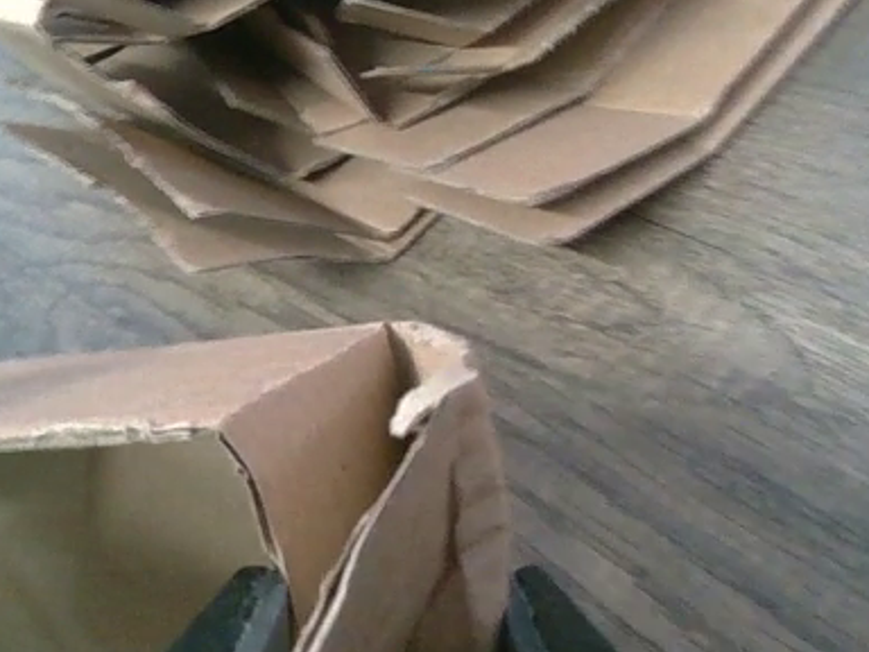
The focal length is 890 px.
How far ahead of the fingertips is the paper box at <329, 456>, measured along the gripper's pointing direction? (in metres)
Looks like 0.009 m.
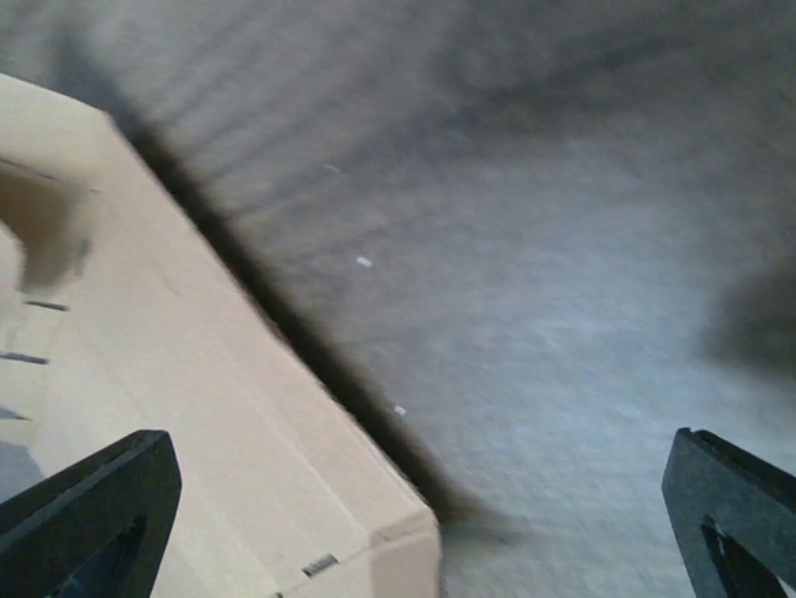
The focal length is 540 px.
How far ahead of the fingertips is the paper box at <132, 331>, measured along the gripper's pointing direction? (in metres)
Looks like 0.137 m.
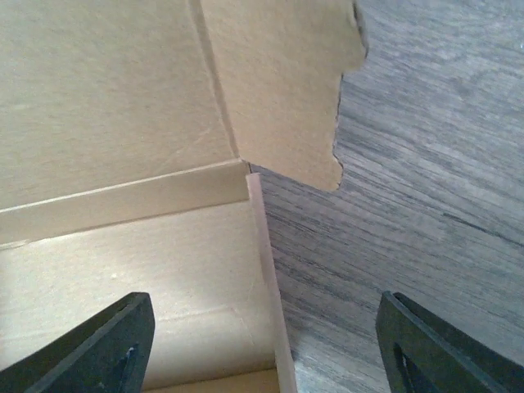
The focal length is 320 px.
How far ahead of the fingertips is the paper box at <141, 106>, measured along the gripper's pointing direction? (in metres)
Looks like 0.032 m.
